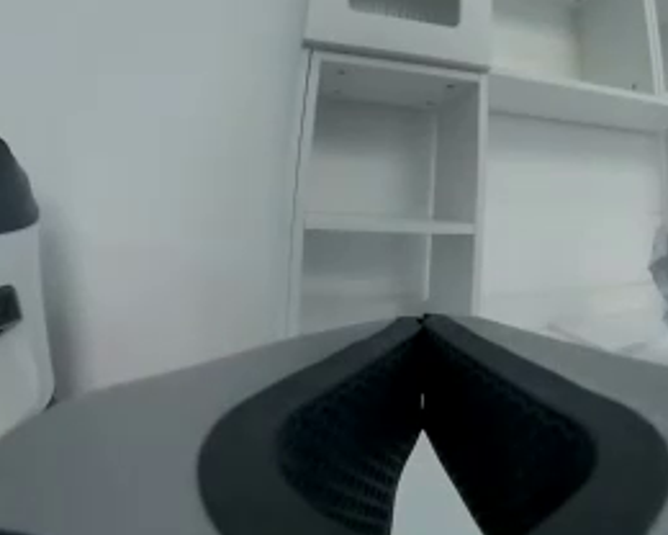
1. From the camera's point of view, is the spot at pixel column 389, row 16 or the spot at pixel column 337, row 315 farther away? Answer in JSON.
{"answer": "spot at pixel column 337, row 315"}
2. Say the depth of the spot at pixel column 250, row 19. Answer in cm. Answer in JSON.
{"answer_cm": 71.4}
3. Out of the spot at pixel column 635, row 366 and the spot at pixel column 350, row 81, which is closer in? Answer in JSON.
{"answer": "spot at pixel column 635, row 366"}
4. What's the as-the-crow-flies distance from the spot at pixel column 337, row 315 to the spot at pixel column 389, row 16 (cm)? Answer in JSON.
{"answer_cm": 58.1}
